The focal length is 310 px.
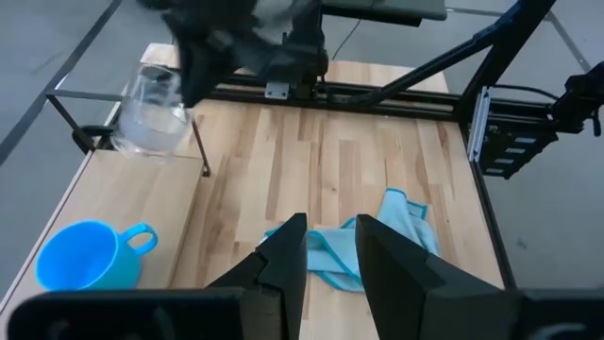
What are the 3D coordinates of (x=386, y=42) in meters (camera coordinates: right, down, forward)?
(0.591, -0.949, 2.200)

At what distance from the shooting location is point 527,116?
0.763 meters

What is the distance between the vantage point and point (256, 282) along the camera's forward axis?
0.060 meters

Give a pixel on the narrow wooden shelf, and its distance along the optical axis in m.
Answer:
[142, 197], 0.517 m

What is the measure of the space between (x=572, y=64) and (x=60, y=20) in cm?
414.1

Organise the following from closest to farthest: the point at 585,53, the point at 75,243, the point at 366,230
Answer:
1. the point at 366,230
2. the point at 75,243
3. the point at 585,53

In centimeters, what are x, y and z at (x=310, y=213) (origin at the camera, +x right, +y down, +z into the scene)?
(1.2, 7.7, 58.4)

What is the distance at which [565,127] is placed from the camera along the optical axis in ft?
2.425

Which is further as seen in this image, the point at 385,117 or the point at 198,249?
the point at 385,117

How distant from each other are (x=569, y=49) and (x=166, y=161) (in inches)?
126.78

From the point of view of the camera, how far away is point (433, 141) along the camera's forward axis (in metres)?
0.723

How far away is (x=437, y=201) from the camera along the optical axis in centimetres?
62.4

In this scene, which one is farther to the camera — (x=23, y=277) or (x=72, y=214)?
(x=72, y=214)

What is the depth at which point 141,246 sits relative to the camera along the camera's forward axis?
467 millimetres

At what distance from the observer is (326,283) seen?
50.8 centimetres

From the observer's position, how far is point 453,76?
0.851 m

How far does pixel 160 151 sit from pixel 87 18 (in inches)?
121.18

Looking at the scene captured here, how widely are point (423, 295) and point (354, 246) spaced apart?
46.8cm
